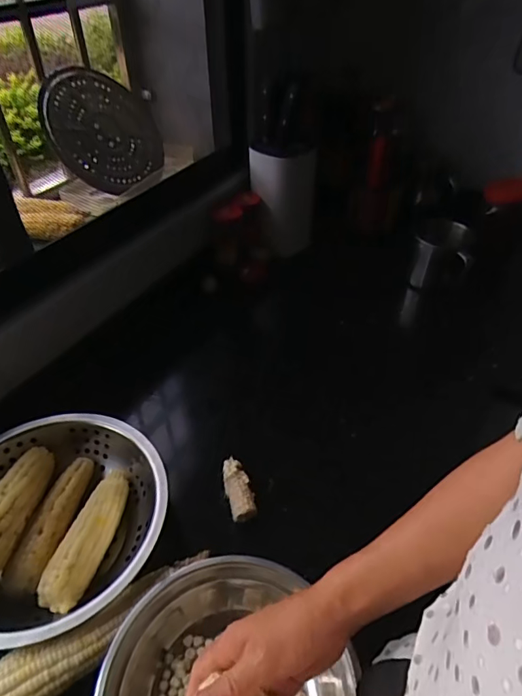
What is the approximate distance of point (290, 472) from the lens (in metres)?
0.613

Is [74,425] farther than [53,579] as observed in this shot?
Yes

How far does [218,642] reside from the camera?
36.3cm

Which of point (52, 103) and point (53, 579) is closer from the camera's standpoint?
point (53, 579)

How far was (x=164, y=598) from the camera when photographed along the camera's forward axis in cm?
46.0

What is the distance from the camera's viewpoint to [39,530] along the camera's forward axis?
53.1 centimetres

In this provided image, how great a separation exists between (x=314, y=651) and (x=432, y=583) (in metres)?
0.103

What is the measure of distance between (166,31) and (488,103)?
27.59 inches

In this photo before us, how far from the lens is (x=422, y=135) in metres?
1.030

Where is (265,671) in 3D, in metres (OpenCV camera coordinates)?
(0.003, 0.227, 0.325)

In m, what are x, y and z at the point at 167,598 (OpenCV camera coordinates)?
(-0.093, 0.250, 0.460)

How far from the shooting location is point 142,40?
1004 mm

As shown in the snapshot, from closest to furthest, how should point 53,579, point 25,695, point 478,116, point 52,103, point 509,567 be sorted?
point 509,567 < point 25,695 < point 53,579 < point 52,103 < point 478,116

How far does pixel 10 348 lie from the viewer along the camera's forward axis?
0.678 meters

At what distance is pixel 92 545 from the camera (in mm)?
519

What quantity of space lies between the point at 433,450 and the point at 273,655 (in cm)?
44.1

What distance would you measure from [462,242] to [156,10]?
2.564 feet

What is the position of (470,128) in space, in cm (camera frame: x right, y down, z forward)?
(47.6, -49.9, 105.0)

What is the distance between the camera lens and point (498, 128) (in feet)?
3.476

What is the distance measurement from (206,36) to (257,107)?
0.171 meters

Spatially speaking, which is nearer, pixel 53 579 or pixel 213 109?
pixel 53 579

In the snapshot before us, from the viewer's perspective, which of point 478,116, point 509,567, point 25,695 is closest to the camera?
point 509,567

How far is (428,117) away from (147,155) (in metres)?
0.627
